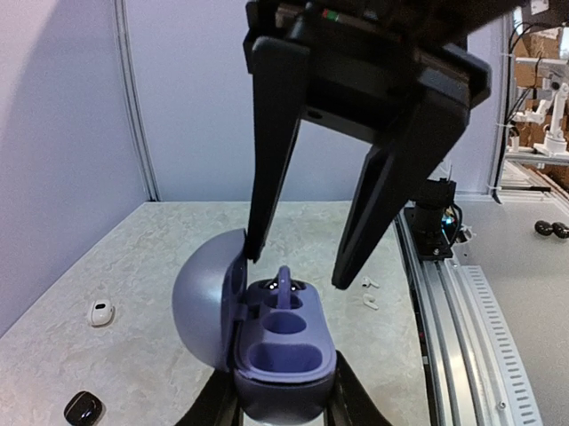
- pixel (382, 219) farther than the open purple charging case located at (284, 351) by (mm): 29
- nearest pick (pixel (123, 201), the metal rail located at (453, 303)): metal rail located at (453, 303)
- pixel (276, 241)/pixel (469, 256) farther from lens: pixel (276, 241)
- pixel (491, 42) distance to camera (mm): 543
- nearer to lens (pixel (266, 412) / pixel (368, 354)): pixel (266, 412)
